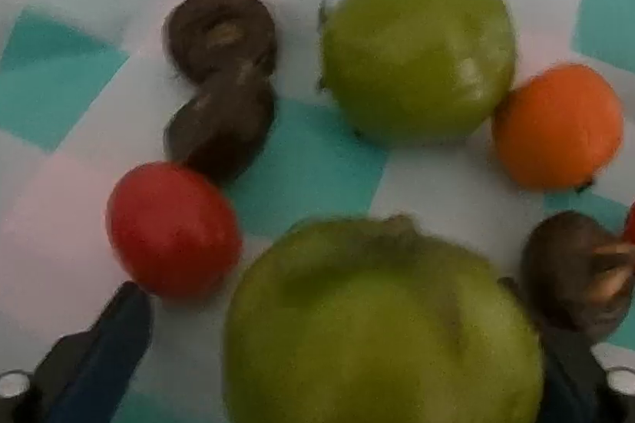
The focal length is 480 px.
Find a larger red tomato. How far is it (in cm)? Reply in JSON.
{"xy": [174, 230], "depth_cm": 11.2}
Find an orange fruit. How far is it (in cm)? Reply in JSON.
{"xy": [558, 130], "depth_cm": 12.4}
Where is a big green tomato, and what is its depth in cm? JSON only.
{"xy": [418, 46], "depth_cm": 12.0}
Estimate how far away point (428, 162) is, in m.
0.15
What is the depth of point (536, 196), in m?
0.14
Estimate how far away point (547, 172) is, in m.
0.13
